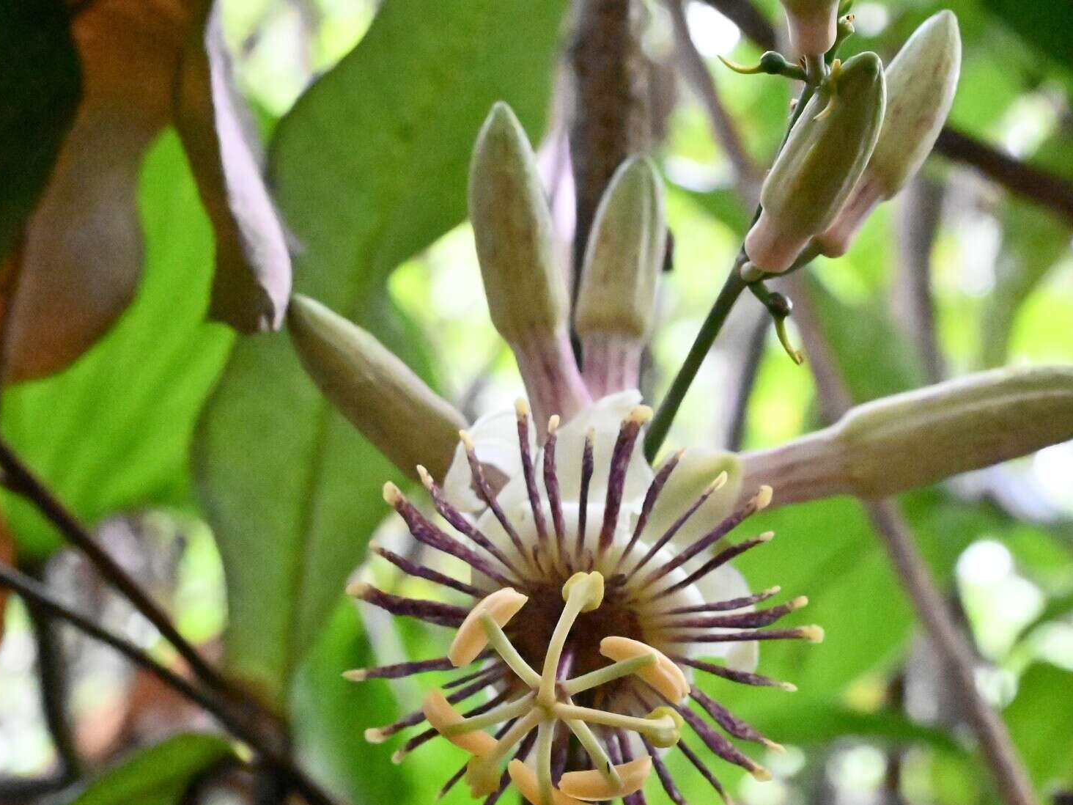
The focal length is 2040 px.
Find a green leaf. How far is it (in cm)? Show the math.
Location: (129, 376)
Opposite edges: (45, 556), (177, 138)
Size in pixels = sqrt((177 - 45)^2 + (556 - 138)^2) = 438 px
True size: about 6.8 cm
Depth = focal length * true size / size in pixels = 2040 * 6.8 / 438 = 31.7 cm
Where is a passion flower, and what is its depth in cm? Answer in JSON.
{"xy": [582, 613], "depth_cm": 19.3}
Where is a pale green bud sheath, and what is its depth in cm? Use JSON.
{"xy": [941, 431], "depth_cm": 19.4}
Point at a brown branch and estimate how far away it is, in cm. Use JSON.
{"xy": [964, 683], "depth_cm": 26.8}
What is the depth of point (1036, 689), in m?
0.396
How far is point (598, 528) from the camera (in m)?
0.190
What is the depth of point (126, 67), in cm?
24.7
